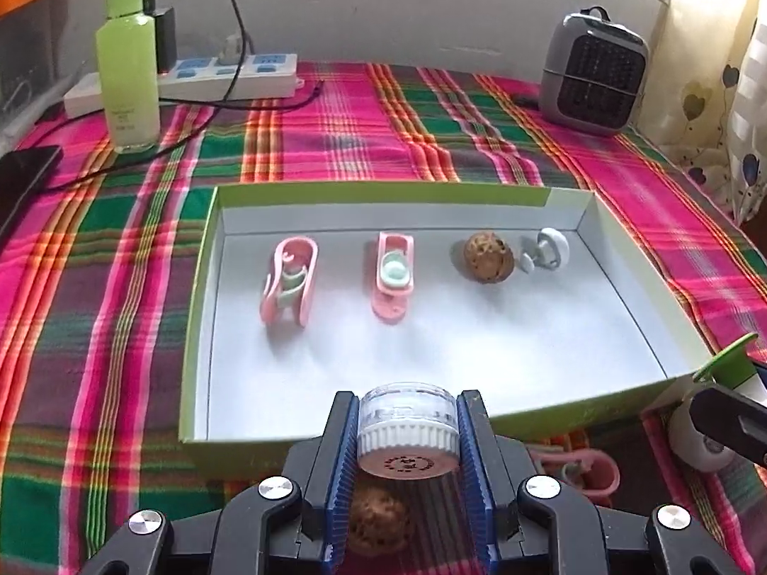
Suppose a toy car drives from the white hook straight to the photo's left side. Does it have to cross the middle of the photo? -> Yes.
Could the gripper sweep through the whole right half of the photo and hit the white hook? -> Yes.
